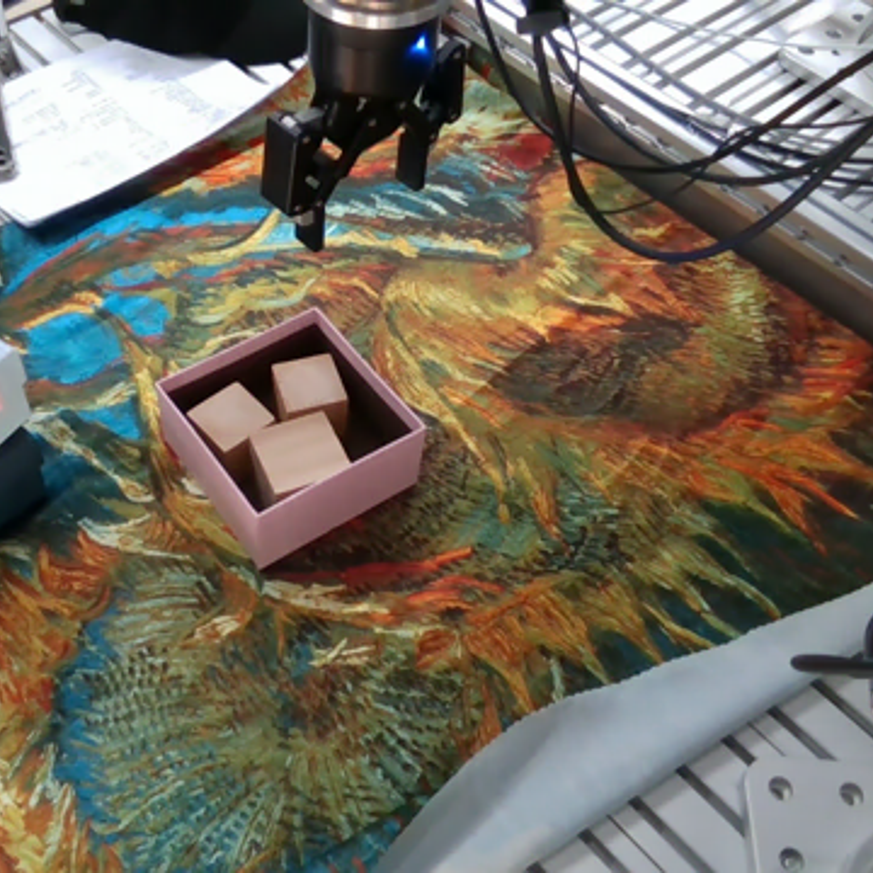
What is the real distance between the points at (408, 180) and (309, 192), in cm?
10.7
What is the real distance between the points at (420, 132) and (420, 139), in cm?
2.4
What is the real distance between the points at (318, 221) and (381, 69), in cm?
11.4
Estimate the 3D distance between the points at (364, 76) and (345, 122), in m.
0.04
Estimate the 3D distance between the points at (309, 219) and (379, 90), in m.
0.10
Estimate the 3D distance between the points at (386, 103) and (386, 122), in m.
0.01
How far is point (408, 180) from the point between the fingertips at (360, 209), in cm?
4.3
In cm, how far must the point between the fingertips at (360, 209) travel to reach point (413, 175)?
4.4
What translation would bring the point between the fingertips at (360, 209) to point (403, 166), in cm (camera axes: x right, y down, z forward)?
3.0, -3.2, 1.1
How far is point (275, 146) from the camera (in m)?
0.65
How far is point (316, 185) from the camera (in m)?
0.68
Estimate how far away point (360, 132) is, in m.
0.66
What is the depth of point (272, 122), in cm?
64.3
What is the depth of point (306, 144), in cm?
64.4
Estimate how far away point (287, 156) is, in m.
0.65
